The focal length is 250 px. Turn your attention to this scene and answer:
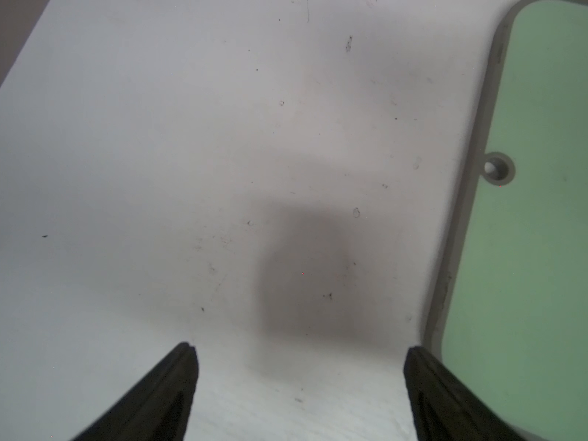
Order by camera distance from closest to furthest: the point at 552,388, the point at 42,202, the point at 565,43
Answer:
the point at 552,388, the point at 565,43, the point at 42,202

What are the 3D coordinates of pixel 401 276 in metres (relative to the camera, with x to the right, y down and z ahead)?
(0.060, 0.029, 0.135)

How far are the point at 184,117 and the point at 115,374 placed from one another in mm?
151

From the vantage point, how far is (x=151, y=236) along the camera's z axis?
157 millimetres

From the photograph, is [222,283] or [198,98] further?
[198,98]

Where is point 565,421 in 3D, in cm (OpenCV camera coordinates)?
(12.6, 8.7, 11.0)

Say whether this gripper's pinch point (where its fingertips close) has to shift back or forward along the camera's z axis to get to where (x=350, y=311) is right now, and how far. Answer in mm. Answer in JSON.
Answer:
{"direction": "forward", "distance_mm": 40}

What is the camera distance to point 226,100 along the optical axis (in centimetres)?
16.8

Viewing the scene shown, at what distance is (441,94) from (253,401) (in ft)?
0.660

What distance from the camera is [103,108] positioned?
178 millimetres

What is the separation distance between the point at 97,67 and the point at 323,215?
7.67 inches

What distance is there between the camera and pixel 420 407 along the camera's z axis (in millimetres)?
85

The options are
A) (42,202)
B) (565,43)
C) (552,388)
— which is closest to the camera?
(552,388)

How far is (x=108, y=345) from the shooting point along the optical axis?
14.9cm

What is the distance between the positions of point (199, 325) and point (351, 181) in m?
0.118

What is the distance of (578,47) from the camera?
0.454ft

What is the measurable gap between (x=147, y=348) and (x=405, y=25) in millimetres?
249

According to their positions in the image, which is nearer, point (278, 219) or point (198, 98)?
point (278, 219)

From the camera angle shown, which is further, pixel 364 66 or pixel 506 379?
pixel 364 66

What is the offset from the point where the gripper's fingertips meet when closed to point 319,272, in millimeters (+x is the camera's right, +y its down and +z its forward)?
(11, -21, 45)

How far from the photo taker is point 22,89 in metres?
0.190

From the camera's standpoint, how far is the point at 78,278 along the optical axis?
0.518ft

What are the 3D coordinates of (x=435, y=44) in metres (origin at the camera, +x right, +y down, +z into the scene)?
(0.093, -0.109, 0.157)

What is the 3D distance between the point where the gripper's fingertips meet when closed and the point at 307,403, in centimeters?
5.4

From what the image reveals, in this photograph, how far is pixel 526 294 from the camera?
0.395 ft

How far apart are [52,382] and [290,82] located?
22.1 cm

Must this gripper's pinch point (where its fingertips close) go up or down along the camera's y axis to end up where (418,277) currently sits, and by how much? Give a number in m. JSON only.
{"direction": "up", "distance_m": 0.020}
